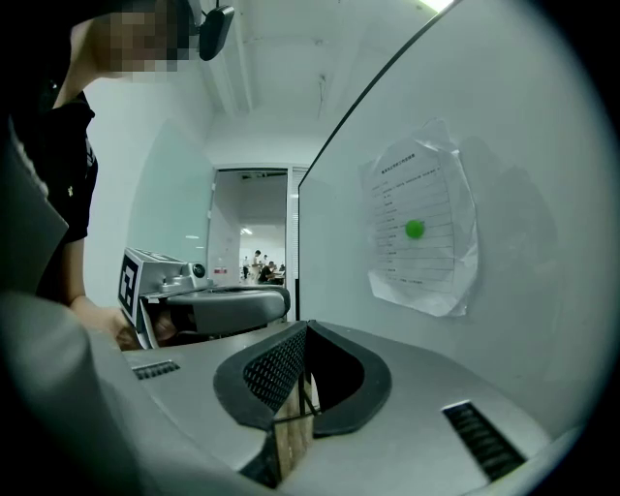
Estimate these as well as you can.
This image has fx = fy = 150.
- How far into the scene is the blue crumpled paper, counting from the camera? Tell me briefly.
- I can't find the blue crumpled paper in this picture.
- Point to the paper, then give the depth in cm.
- (422, 232), 20.0cm
